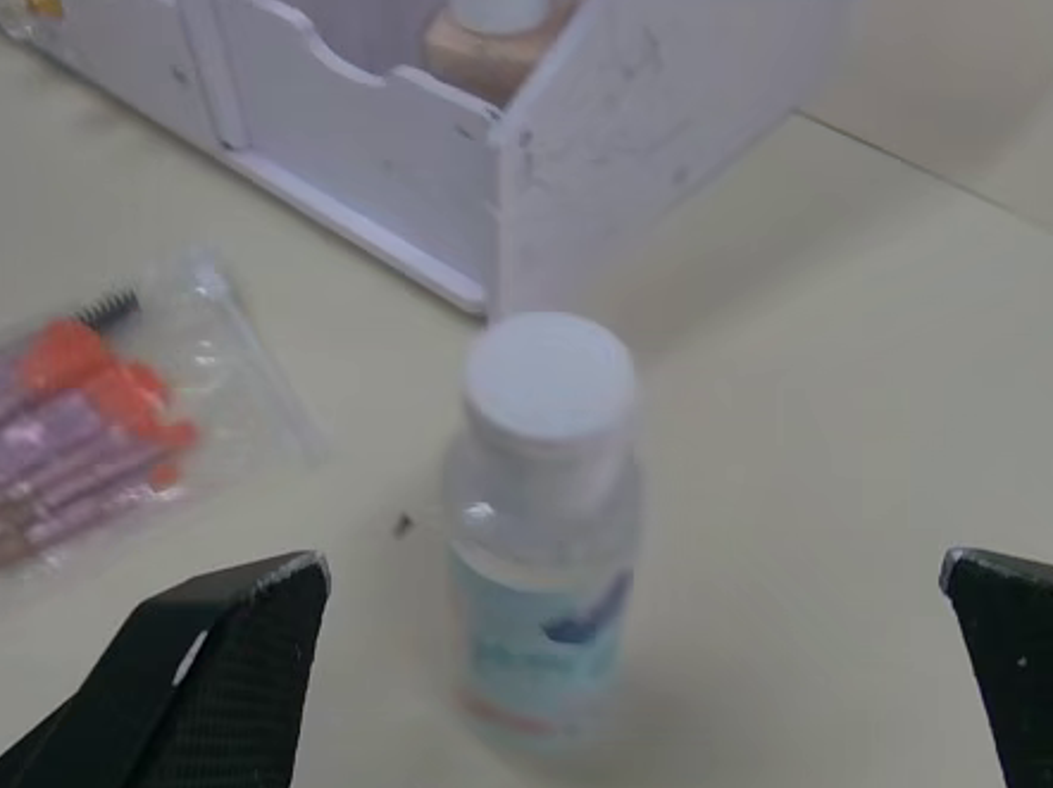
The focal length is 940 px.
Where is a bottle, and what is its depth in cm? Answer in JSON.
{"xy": [544, 477], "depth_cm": 12.8}
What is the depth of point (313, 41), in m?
0.250
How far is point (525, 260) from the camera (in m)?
0.249
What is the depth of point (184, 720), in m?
0.066
